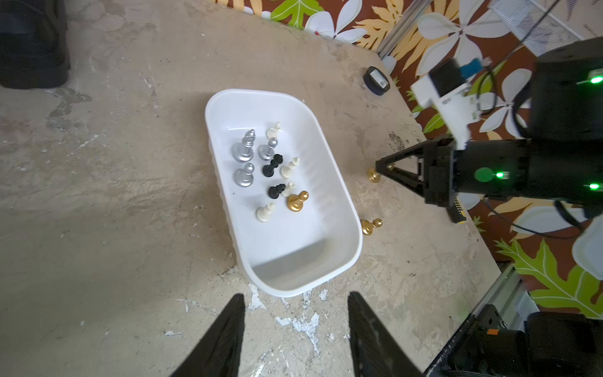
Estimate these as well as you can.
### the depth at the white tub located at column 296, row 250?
About 11.6 inches.

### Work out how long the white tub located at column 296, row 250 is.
It's 9.7 inches long.

